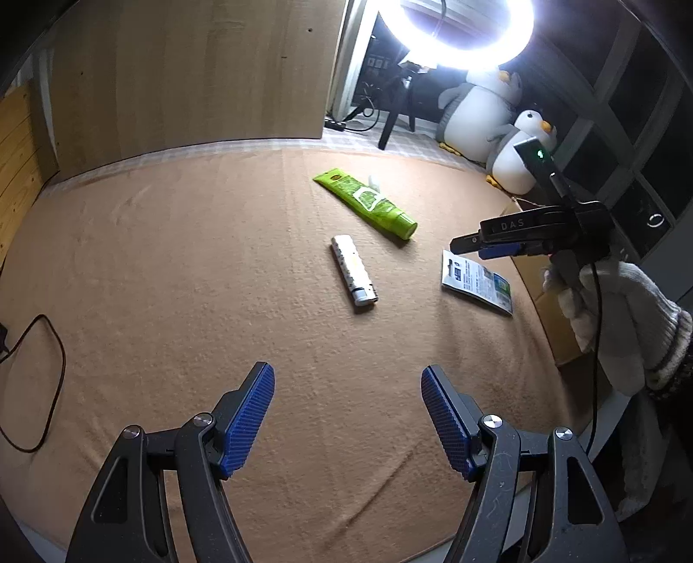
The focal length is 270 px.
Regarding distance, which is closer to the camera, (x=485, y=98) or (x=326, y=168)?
(x=326, y=168)

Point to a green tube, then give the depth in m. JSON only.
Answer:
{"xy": [368, 203], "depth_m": 0.315}

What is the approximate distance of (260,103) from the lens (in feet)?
1.110

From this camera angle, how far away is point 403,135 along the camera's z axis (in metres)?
0.515

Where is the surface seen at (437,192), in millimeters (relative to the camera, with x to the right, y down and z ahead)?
(148, -168, 395)

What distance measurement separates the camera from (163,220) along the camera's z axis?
9.88 inches

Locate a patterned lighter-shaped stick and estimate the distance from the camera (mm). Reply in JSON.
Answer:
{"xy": [353, 275], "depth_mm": 252}

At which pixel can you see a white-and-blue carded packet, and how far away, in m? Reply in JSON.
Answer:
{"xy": [476, 282], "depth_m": 0.291}

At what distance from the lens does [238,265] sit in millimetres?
242

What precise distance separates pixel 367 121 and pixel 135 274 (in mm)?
554

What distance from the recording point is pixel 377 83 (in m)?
0.411

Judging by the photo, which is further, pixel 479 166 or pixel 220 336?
pixel 479 166

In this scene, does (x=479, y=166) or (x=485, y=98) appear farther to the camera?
(x=479, y=166)

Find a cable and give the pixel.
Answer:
[63, 364]

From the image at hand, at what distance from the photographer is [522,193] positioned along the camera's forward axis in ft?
1.540

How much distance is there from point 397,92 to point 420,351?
462 mm

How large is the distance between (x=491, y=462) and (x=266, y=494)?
16.6 cm

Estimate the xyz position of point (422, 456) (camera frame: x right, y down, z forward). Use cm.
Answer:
(6.1, 13.2, 18.2)

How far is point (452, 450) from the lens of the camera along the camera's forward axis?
0.071 m

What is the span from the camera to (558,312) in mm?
263

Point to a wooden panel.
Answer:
(195, 73)

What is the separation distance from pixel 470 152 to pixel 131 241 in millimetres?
659

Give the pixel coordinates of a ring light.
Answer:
(468,34)
